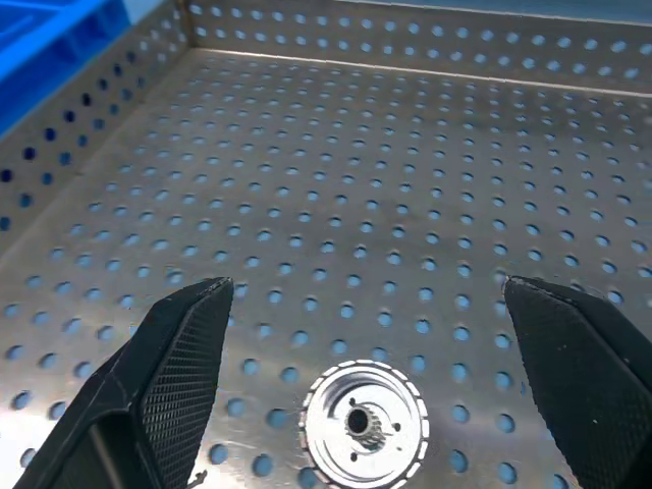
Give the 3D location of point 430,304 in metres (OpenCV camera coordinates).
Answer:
(0.063, 0.034, 0.229)

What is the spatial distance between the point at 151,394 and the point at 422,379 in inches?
6.55

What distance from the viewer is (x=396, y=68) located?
369mm

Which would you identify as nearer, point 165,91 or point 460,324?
point 460,324

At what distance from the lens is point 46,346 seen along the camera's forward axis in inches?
8.52

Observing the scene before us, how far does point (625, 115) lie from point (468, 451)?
1.008ft

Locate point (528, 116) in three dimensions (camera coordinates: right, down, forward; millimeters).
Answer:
(170, -105, 326)

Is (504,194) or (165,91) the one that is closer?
(504,194)

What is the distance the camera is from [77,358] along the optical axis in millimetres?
213

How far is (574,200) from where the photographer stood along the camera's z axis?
0.274 m

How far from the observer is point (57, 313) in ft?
0.749

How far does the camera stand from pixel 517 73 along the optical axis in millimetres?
351

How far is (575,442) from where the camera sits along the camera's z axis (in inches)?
2.89

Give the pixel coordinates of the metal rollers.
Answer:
[364, 426]

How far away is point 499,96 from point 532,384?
316 millimetres

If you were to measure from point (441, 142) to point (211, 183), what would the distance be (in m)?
0.178

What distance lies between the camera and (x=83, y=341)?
218 mm

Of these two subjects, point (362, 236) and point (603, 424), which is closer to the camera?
point (603, 424)
